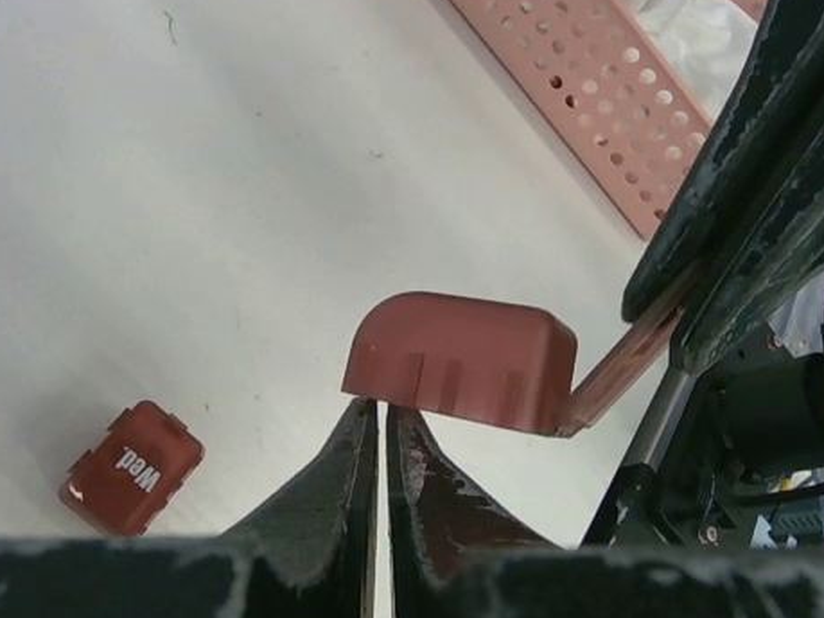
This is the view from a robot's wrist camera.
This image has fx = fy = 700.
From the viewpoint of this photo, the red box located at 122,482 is 21 centimeters away.
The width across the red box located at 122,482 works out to 3 centimeters.
